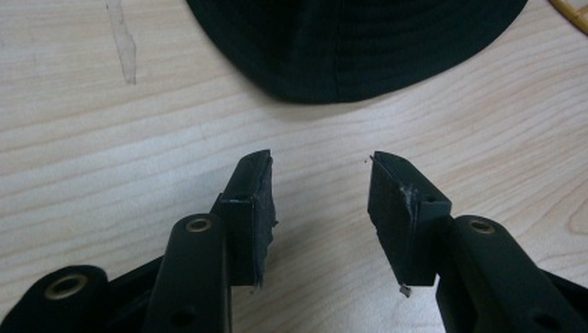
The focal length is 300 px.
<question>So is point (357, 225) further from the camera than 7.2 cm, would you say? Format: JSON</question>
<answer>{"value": true}</answer>
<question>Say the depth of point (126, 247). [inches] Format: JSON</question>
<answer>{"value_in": 4.6}</answer>
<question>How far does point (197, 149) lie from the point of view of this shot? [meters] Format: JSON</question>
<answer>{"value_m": 0.135}</answer>
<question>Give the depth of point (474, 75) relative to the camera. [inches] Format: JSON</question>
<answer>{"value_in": 6.6}</answer>
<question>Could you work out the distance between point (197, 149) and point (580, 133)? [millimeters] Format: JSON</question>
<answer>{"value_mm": 200}</answer>
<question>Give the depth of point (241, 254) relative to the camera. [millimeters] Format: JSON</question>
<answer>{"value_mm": 77}</answer>
